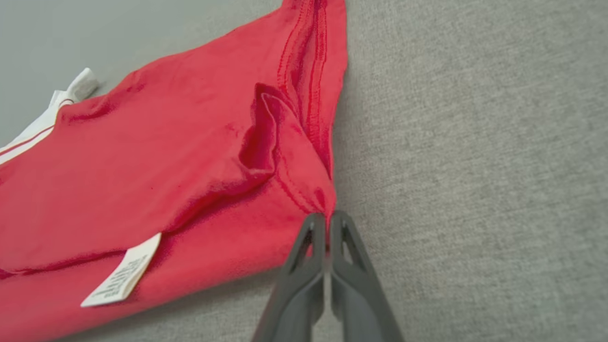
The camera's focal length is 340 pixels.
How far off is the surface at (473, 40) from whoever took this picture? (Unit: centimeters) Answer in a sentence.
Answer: The camera is separated from the surface at (473, 40) by 15.2 cm.
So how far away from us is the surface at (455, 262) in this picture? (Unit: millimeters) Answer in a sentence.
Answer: The estimated depth of the surface at (455, 262) from the camera is 107 mm.
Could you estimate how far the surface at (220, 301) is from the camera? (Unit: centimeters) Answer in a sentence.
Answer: The z-distance from the camera to the surface at (220, 301) is 13.9 cm.
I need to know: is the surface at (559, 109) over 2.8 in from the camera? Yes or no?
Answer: Yes.
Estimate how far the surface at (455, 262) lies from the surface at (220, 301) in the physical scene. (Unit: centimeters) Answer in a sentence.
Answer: The real-world distance between the surface at (220, 301) and the surface at (455, 262) is approximately 9.4 cm.
